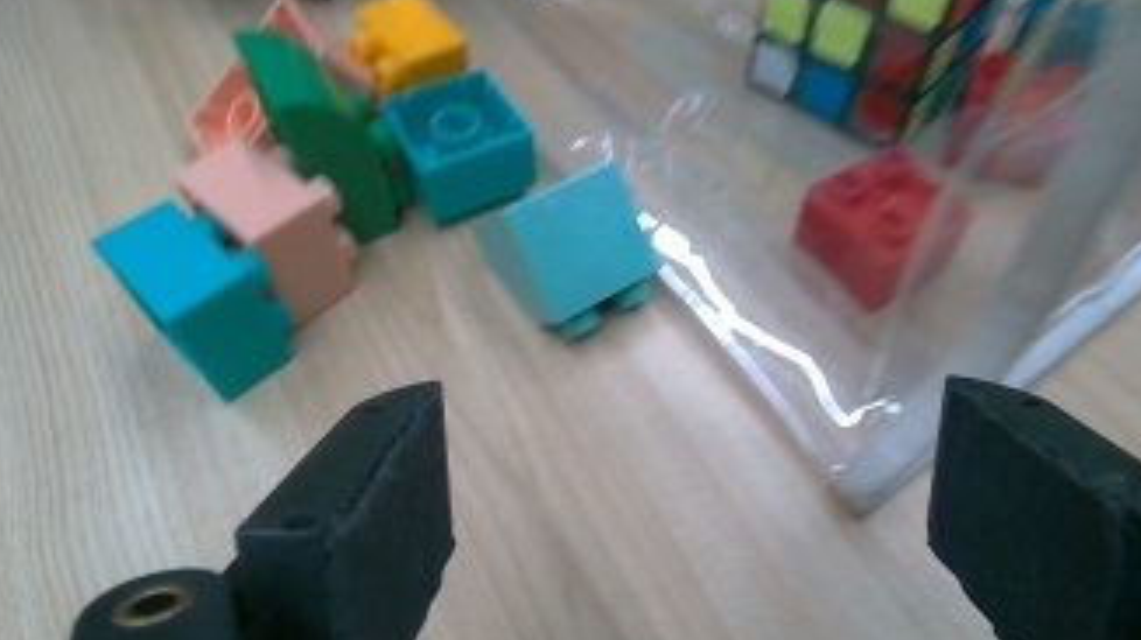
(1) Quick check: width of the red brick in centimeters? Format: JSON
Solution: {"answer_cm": 3.5}
